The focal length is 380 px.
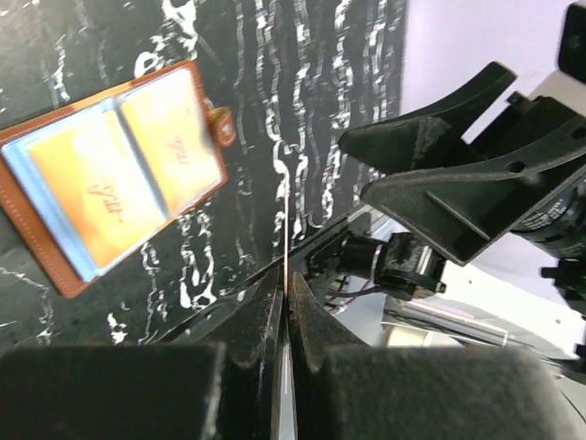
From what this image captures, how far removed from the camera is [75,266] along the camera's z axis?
0.748 ft

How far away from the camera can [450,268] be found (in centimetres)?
48.3

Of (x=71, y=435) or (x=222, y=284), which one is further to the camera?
(x=222, y=284)

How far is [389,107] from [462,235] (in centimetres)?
45.8

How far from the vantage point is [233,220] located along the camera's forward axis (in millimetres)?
357

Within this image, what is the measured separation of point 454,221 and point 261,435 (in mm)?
196

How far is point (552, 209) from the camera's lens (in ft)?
0.808

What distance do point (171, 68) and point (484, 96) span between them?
218 millimetres

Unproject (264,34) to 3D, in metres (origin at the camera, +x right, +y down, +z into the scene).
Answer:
(-0.026, -0.169, 0.344)

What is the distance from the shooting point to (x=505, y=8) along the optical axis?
1.951ft

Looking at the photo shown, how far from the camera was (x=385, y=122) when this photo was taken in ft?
0.862

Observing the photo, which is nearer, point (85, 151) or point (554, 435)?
point (554, 435)

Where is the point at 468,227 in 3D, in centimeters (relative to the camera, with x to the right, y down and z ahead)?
(10.8, 0.5, 23.0)

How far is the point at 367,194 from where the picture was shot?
0.689 ft

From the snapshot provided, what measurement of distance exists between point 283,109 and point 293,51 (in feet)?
0.197

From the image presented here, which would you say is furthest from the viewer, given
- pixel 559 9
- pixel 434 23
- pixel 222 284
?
pixel 434 23

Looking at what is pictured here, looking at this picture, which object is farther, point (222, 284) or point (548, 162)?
point (222, 284)

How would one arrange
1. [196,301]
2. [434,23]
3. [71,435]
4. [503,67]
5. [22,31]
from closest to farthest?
[71,435]
[22,31]
[503,67]
[196,301]
[434,23]

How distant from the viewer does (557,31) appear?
0.570 meters

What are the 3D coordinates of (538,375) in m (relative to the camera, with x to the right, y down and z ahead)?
(0.022, 0.014, 0.033)

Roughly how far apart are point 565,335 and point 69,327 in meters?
0.545

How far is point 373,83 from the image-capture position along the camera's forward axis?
57.1 centimetres

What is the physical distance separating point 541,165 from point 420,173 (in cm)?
5.9
